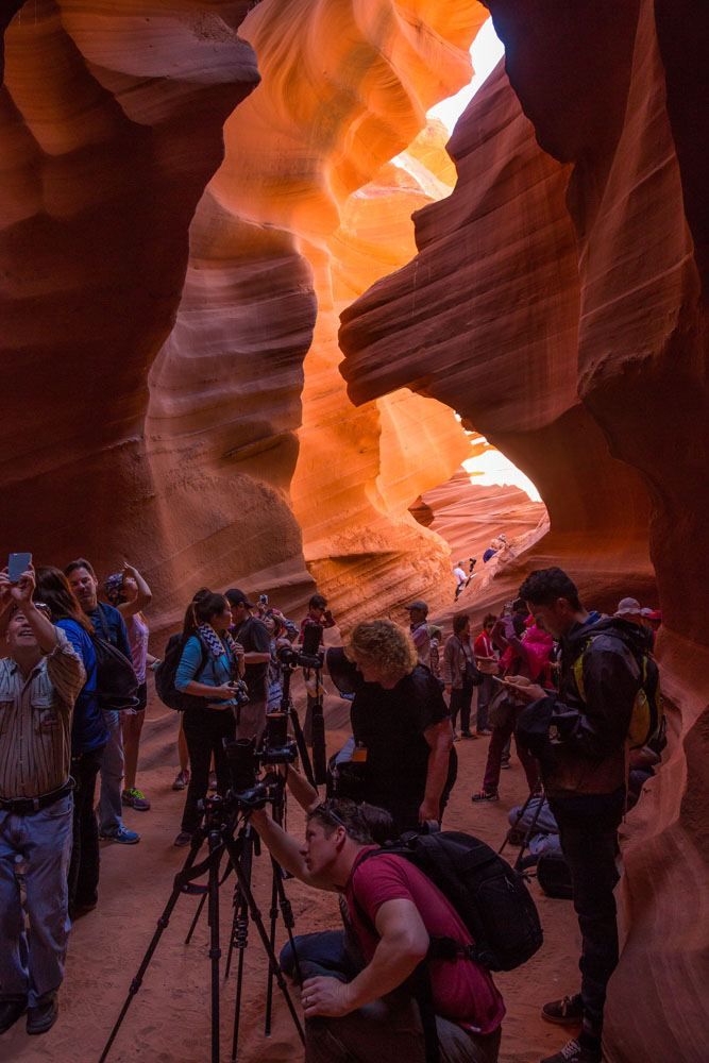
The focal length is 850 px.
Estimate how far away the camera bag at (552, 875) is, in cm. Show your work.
Edge pixels: (550, 850), (556, 899)
Actual size ≈ 25.8 cm
Size in the image = √((556 − 550)² + (899 − 850)²) = 49 px
Depth = focal length × actual size / size in the image = 850 × 25.8 / 49 = 447.6 cm
